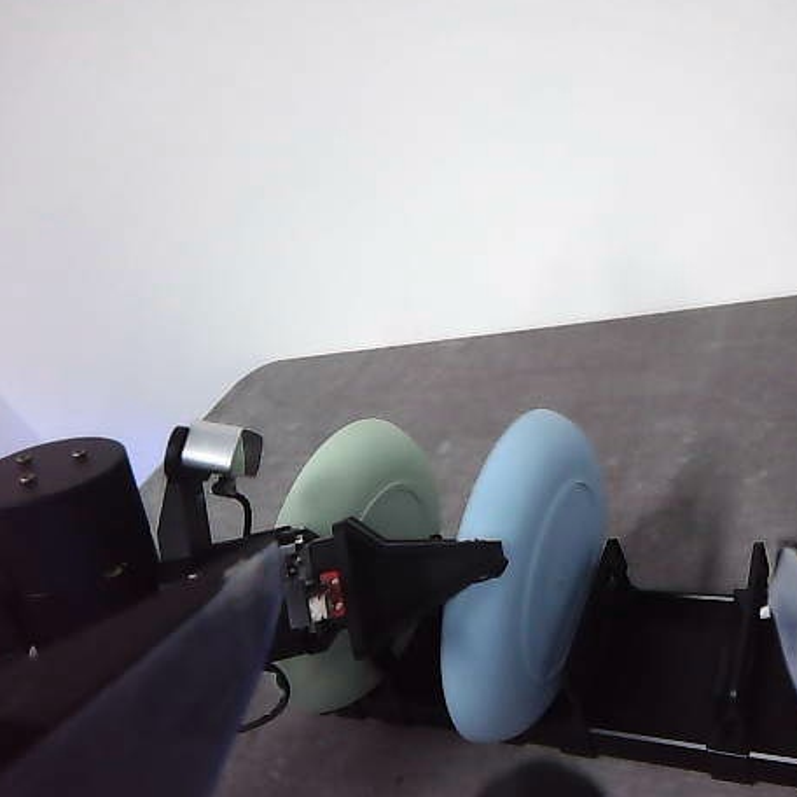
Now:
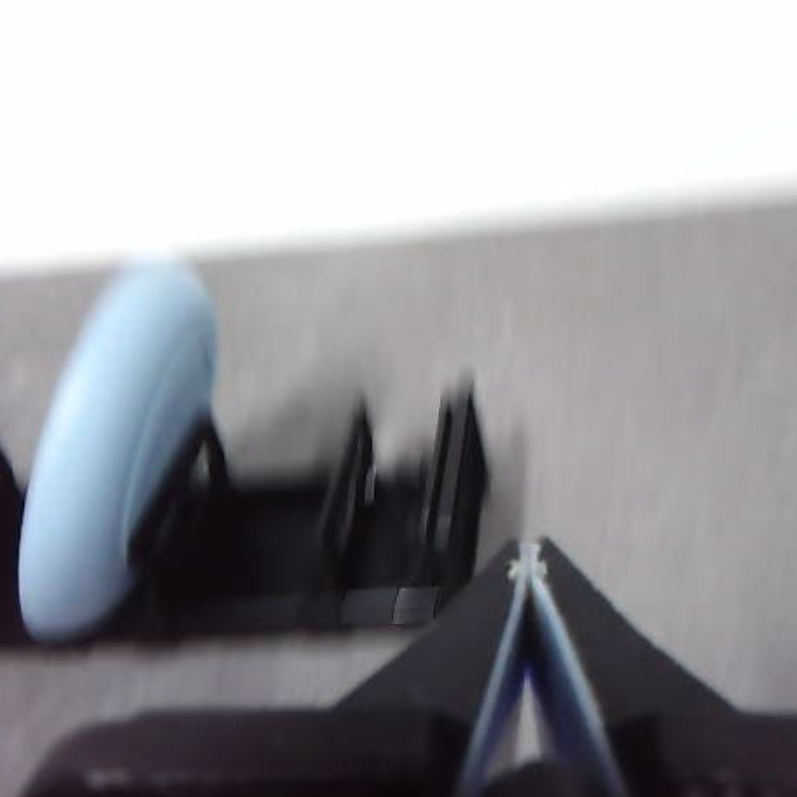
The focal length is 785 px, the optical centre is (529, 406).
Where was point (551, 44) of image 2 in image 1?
out of view
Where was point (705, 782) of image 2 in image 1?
on the gripper
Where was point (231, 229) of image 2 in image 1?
[611, 311]
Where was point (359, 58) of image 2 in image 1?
[739, 150]
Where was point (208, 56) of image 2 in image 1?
[598, 166]
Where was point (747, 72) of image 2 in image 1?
out of view
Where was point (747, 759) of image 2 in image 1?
on the gripper
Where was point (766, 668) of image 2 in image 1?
out of view
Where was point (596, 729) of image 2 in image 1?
on the gripper
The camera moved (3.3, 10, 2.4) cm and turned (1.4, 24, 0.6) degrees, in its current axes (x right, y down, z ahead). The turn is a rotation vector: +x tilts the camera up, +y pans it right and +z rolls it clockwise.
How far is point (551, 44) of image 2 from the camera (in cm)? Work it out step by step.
Match in image 1: out of view, so can't triangulate
Estimated depth ≈ 71.1 cm
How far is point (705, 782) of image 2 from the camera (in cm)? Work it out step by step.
Match in image 1: it moves with the camera, so can't triangulate
Estimated depth ≈ 5.3 cm
